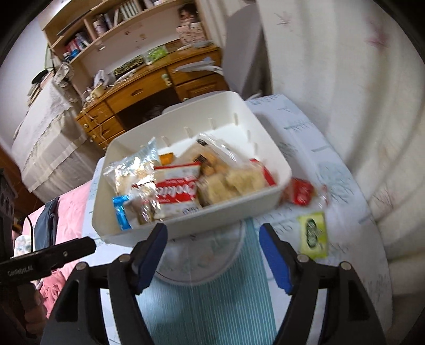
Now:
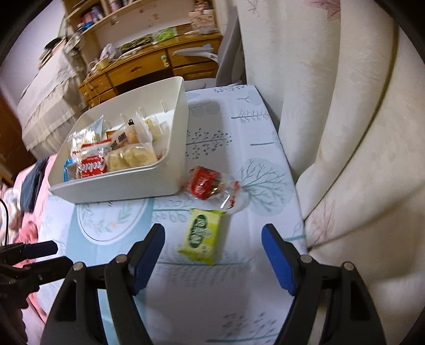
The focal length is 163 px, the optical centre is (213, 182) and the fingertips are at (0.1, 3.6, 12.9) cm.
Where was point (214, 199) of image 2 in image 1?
[313, 203]
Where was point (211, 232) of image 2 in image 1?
[321, 231]
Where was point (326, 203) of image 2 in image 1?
[387, 185]
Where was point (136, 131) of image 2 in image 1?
[215, 151]
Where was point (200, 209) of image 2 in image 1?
[305, 215]
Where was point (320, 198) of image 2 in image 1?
[382, 182]
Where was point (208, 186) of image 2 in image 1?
[308, 193]
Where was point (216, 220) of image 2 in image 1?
[321, 220]
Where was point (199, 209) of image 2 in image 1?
[304, 215]
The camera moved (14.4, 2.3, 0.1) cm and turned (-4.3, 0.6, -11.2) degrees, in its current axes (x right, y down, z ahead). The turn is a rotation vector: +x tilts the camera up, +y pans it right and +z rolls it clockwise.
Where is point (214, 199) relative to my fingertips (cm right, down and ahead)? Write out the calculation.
Same point in image 1: (313, 203)
Lens distortion: too large to triangulate
Estimated depth ≈ 22.0 cm
Right of the camera = (x − centre x) × depth ÷ focal length = (214 − 213) × 22.0 ÷ 163 = 0.1 cm
Down from the camera = (y − centre y) × depth ÷ focal length = (199 − 182) × 22.0 ÷ 163 = 2.3 cm
From the fingertips = (right, down, depth) − fingertips = (0.1, 2.3, 22.0) − (0.1, 3.6, 12.9) = (0.0, -1.3, 9.1) cm
Between the fingers? no
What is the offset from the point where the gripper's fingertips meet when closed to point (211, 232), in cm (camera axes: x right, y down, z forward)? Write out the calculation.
Same point in image 1: (321, 231)
Lens distortion: too large to triangulate
Estimated depth ≈ 19.9 cm
Right of the camera ≈ -0.2 cm
Down from the camera ≈ 6.3 cm
From the fingertips = (right, down, depth) − fingertips = (-0.2, 6.3, 19.9) − (0.1, 3.6, 12.9) = (-0.3, 2.7, 7.0) cm
Between the fingers? no
